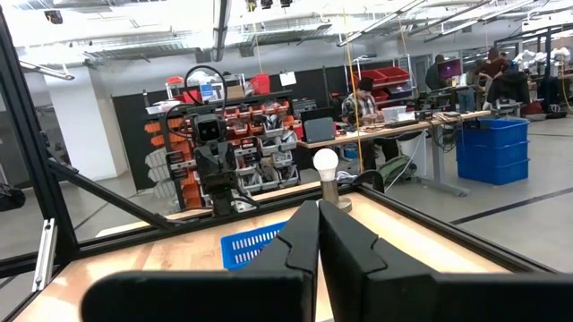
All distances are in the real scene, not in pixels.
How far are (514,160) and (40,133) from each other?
3.42 meters

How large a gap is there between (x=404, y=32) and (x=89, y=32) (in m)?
4.61

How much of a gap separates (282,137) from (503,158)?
83.47 inches

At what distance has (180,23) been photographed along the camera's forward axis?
159.74 inches

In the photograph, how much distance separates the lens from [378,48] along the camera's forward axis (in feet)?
15.74

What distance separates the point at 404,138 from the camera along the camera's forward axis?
3.22 meters

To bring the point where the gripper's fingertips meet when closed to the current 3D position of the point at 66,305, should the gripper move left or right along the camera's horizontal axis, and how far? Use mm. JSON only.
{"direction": "left", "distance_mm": 377}

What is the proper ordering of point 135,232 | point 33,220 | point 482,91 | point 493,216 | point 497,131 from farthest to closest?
point 482,91
point 33,220
point 497,131
point 493,216
point 135,232

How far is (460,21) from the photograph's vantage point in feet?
15.32

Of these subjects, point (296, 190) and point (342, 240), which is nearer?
point (342, 240)

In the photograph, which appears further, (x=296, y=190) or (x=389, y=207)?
(x=296, y=190)

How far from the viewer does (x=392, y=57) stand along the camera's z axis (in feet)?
15.75

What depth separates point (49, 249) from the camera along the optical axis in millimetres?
592

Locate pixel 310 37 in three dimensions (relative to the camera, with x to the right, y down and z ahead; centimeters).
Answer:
(35.9, -201.2, 463.7)

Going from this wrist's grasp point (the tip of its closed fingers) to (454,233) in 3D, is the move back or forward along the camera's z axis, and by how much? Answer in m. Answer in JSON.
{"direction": "forward", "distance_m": 0.380}

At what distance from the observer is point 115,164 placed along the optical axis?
4.52 m

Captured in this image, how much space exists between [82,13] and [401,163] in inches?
169.12

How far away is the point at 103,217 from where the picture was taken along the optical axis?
3012mm

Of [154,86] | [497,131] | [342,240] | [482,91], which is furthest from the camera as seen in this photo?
[154,86]

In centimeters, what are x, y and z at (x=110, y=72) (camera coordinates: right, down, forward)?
(-269.6, -137.6, 437.2)

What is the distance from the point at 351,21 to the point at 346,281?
518.4 centimetres

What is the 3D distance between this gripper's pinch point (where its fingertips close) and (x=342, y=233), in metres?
0.03

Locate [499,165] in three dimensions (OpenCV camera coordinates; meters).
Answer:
(1.992, 0.024, 2.708)

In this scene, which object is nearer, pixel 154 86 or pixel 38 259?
pixel 38 259

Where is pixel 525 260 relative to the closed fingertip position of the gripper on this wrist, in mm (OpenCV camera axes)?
(310, 114, 277)

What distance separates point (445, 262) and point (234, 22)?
14.937ft

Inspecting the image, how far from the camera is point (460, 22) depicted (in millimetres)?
4679
